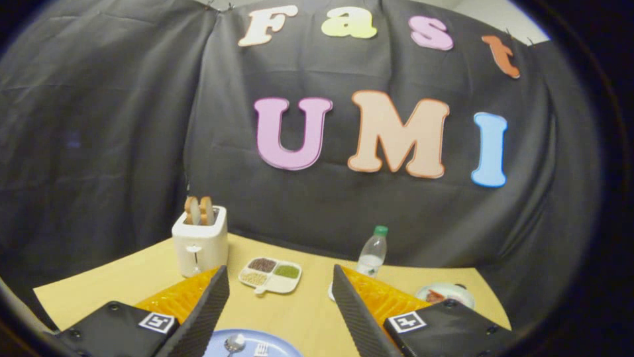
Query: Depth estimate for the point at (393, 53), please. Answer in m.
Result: ~0.689 m.
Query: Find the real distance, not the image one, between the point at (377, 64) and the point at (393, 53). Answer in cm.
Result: ~10.2 cm.
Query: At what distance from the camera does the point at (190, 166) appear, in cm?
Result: ~94.2 cm.
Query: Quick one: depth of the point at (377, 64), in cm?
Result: ~70.7 cm.
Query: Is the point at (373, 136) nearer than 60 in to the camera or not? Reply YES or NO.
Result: YES.
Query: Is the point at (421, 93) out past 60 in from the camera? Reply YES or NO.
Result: NO.
